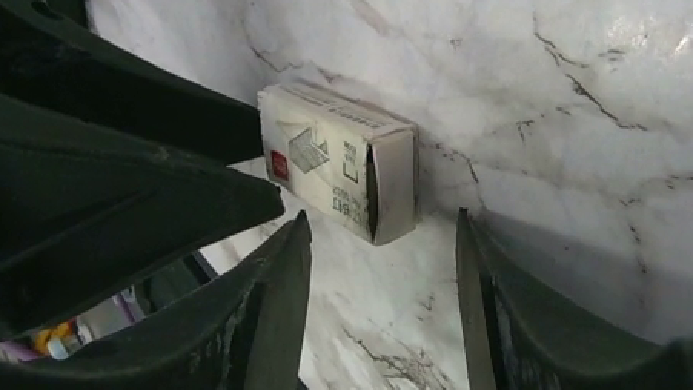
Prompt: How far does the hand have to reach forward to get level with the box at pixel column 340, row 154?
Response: 2.0 cm in the pointing direction.

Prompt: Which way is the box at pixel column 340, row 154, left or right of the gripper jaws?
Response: The answer is left.

